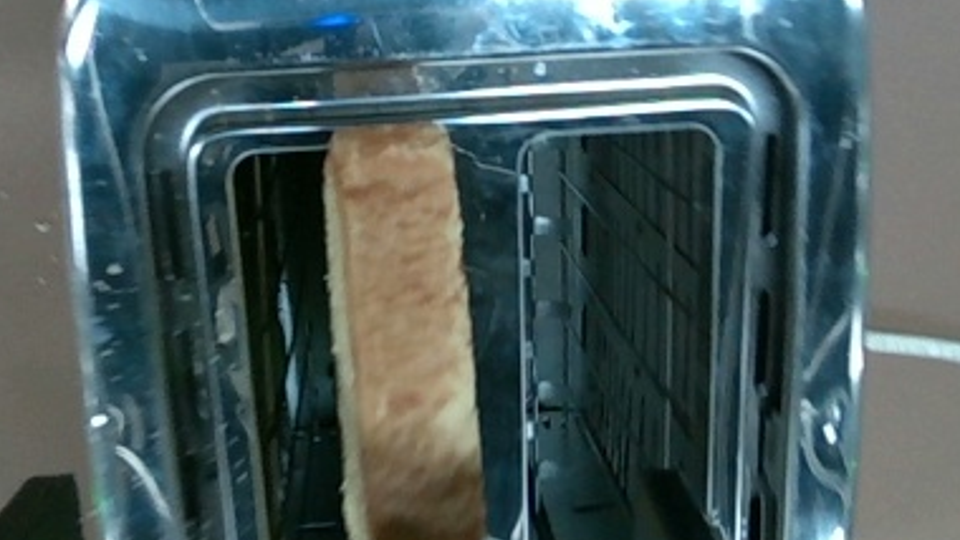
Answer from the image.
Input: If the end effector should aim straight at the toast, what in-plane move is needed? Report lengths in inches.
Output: 0.4 inches right; 0.9 inches up.
